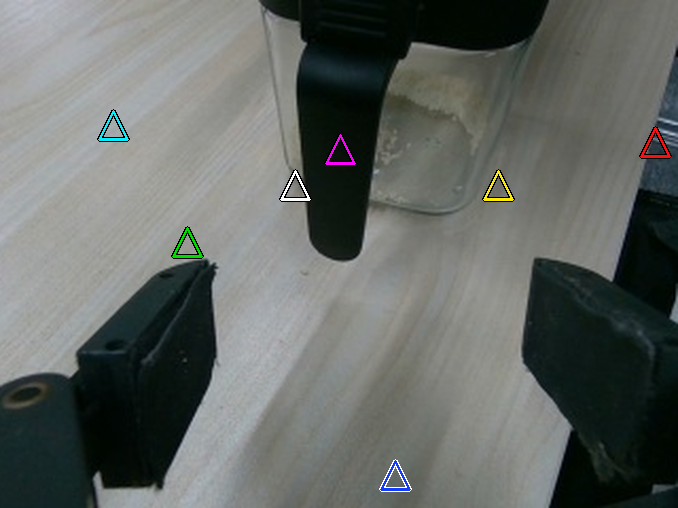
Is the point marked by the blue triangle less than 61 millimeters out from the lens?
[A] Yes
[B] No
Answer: [B]
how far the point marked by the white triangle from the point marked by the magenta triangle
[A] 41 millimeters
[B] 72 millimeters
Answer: [B]
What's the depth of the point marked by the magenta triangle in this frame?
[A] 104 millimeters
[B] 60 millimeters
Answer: [A]
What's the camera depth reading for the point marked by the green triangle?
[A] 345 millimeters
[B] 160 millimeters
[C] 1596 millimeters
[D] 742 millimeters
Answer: [B]
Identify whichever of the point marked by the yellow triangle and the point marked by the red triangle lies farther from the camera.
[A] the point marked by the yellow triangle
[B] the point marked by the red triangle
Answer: [B]
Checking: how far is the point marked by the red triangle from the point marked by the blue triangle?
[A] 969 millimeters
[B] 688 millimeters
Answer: [A]
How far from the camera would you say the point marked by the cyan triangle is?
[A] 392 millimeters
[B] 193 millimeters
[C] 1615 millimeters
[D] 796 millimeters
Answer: [B]
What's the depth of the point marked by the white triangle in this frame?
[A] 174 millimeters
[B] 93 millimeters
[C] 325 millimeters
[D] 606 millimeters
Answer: [A]
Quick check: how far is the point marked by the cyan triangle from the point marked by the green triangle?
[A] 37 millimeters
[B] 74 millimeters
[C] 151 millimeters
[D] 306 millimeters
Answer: [B]
